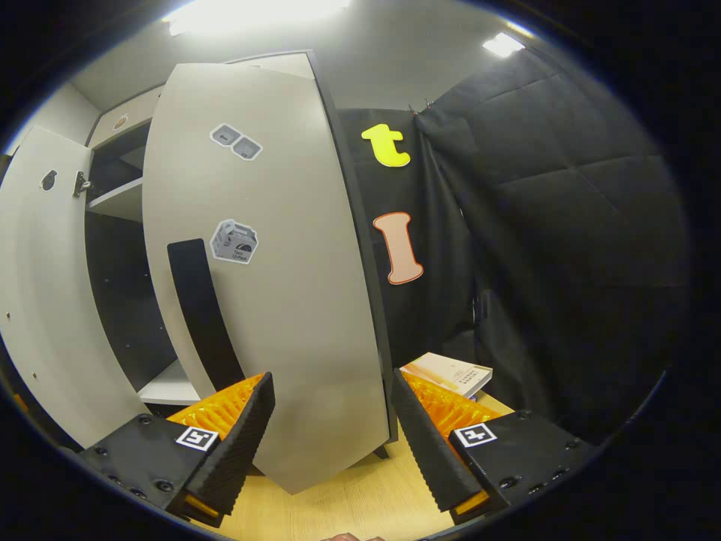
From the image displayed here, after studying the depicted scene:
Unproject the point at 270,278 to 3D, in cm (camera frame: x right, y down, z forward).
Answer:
(-10.1, 1.0, 25.5)

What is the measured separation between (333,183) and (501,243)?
2.520 feet

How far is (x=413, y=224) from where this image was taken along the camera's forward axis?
0.945 meters

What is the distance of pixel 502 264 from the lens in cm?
82.6

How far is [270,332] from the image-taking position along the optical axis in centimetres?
25.4

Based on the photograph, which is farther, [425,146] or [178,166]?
[425,146]

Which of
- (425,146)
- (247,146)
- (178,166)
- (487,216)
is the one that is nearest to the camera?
(178,166)

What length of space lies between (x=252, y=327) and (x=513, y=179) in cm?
86.8

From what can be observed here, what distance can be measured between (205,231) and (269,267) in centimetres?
8.7

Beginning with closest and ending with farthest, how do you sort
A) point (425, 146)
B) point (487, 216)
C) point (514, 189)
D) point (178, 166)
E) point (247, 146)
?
point (178, 166) < point (247, 146) < point (514, 189) < point (487, 216) < point (425, 146)

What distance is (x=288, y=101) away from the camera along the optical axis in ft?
0.837

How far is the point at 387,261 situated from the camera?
35.07 inches

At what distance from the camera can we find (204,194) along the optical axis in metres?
0.206

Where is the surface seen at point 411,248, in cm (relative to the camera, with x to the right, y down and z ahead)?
(20.5, -10.0, 93.4)

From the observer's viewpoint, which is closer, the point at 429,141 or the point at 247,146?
the point at 247,146

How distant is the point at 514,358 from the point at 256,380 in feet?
3.452

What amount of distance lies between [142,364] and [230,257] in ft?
1.326

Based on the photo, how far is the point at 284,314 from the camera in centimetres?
26.4

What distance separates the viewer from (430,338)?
991mm

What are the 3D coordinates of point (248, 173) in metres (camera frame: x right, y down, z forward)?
(-0.127, -0.132, 0.235)

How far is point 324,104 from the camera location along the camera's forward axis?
286mm

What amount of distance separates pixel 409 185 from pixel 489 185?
340 millimetres

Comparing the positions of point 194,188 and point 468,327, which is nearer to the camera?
point 194,188
